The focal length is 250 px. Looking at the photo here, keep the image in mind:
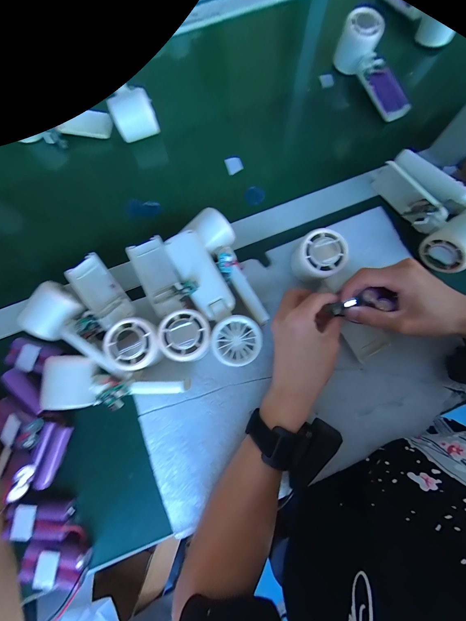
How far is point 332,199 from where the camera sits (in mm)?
374

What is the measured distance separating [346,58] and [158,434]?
2.102ft

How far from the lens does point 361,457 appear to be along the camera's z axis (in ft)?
0.93

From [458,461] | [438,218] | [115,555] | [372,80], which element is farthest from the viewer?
[372,80]

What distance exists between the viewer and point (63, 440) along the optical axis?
29.6 cm

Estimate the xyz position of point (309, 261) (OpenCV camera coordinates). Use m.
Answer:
(0.088, -0.057, 0.283)

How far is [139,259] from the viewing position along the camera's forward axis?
0.32 m

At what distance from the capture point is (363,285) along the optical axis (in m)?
0.25

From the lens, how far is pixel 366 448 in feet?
0.93

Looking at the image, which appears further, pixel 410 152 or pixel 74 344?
pixel 410 152

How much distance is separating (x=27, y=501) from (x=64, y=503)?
0.121 feet

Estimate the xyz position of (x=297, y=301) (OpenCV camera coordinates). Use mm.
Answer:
(74, -10, 281)

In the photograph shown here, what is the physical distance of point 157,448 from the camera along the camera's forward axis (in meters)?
0.29

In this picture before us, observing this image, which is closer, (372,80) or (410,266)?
(410,266)

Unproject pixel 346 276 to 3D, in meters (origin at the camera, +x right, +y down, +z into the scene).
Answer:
(0.156, -0.047, 0.336)

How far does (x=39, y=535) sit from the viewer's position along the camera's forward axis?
0.27 metres

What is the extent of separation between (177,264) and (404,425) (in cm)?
32.1

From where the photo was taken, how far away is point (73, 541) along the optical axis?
276 mm

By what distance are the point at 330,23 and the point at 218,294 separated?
2.224ft

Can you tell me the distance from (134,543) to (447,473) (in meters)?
0.34

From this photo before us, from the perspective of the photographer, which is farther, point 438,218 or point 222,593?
point 438,218

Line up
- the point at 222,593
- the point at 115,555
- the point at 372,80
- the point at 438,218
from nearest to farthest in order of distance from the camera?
the point at 222,593, the point at 115,555, the point at 438,218, the point at 372,80

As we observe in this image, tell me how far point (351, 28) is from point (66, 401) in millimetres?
661
